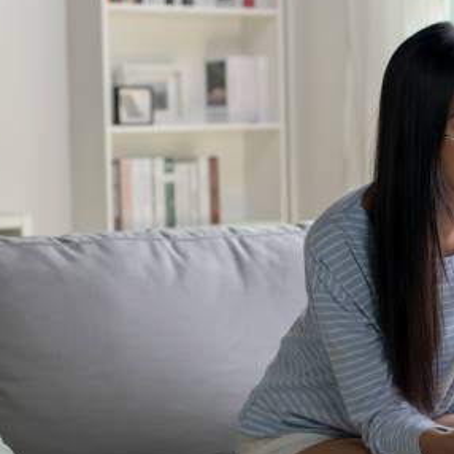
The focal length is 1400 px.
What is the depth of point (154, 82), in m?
4.754
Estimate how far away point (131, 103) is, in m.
4.625
